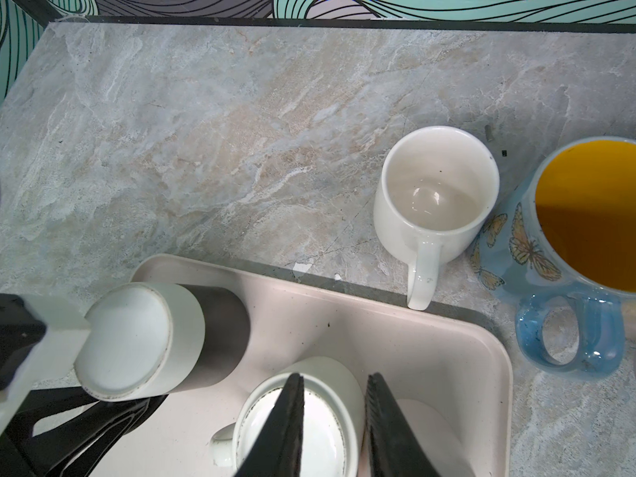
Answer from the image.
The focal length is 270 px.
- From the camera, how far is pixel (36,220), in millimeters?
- Approximately 379 millimeters.
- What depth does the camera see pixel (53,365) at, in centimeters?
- Around 13.1 centimeters.
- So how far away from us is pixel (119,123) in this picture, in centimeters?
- Estimated at 39.6 centimeters.
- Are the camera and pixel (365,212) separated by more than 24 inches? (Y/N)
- N
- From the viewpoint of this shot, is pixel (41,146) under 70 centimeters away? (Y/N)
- Y
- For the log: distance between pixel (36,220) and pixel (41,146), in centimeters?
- Best guess: 11.3 centimeters.
